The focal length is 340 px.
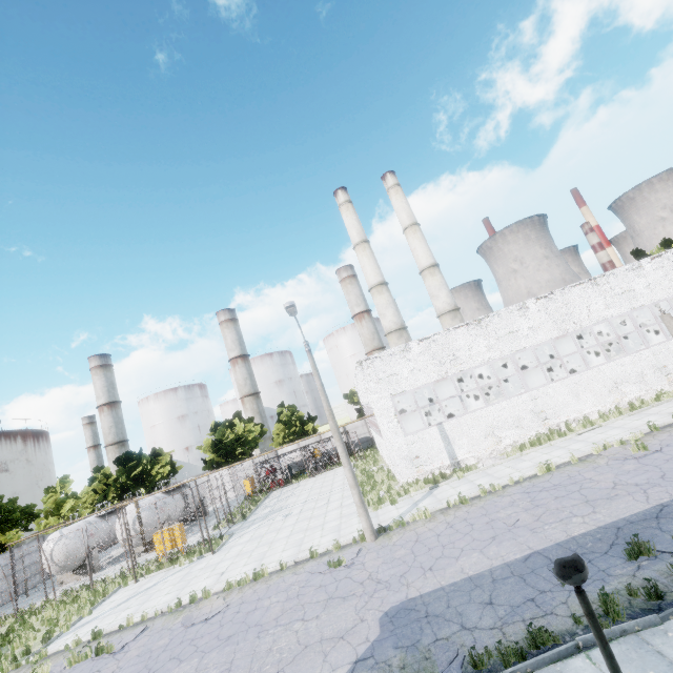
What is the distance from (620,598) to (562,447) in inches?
458

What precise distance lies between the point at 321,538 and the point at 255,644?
680 centimetres

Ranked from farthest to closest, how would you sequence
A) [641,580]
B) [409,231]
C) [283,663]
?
[409,231] > [283,663] > [641,580]

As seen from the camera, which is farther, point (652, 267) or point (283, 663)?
point (652, 267)

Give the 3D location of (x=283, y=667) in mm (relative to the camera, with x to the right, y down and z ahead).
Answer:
(-1333, 8300, 8445)

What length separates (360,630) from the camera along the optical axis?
28.8ft

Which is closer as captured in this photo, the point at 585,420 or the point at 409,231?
the point at 585,420

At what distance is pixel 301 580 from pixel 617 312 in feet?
76.7

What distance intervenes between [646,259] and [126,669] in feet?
108

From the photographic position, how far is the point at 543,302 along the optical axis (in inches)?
845

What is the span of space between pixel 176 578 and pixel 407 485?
534 inches

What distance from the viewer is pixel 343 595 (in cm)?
1070

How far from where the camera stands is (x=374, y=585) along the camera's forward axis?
1066 centimetres

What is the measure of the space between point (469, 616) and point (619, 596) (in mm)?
3133

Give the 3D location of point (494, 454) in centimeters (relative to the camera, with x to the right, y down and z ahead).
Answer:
(927, 693, 1972)

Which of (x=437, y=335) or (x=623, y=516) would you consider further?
(x=437, y=335)

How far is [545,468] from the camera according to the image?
14.6 m

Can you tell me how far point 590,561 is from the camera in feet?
27.2

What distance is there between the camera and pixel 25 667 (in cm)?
1386

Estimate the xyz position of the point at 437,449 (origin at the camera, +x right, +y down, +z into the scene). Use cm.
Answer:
(600, 669, 1991)

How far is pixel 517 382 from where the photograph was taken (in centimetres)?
2875

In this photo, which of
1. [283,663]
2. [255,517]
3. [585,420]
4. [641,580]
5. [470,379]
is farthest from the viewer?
[470,379]

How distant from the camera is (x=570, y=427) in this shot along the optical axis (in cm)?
1912
